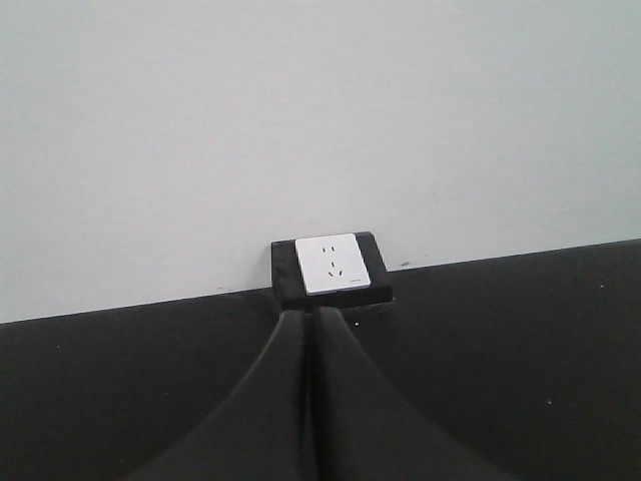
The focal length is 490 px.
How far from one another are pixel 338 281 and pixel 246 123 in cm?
23.2

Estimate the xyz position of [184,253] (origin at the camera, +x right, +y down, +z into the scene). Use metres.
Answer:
(-0.169, 0.045, 0.661)

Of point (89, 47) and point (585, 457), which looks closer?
point (585, 457)

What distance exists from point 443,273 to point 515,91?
0.899ft

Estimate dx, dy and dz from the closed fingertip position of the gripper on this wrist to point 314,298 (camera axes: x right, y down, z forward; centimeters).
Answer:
(0.6, 6.9, 50.0)

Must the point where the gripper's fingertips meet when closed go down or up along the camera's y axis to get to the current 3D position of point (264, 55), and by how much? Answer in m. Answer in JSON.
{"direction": "up", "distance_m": 0.228}

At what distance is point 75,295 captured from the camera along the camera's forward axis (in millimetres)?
644

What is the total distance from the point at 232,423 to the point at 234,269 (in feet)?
2.043

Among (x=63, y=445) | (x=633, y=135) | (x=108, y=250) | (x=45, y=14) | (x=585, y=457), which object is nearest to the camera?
(x=585, y=457)

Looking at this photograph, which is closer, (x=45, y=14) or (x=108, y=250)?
(x=45, y=14)

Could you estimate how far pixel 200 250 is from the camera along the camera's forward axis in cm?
66.5

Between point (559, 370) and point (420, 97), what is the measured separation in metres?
0.368

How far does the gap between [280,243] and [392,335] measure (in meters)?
0.199

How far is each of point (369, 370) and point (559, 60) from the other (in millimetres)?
724

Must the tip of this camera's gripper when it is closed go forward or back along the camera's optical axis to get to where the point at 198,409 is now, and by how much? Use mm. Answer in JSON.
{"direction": "forward", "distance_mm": 343}

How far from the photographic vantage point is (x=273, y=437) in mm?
66

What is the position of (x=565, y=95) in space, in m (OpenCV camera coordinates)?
(0.363, -0.177, 0.706)

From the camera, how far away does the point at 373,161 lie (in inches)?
26.67

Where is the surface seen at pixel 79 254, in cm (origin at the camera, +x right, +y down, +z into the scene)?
(-29.4, 4.4, 62.9)

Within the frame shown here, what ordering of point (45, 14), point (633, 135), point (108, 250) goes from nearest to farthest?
point (45, 14) < point (108, 250) < point (633, 135)

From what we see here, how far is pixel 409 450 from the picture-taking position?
6.3 cm

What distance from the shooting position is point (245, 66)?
596mm

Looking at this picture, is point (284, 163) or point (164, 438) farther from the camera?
point (284, 163)

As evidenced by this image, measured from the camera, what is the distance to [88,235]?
625 millimetres

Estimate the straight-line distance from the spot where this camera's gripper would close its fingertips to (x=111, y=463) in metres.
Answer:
0.369

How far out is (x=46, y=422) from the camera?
17.90 inches

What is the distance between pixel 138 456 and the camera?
41.1 cm
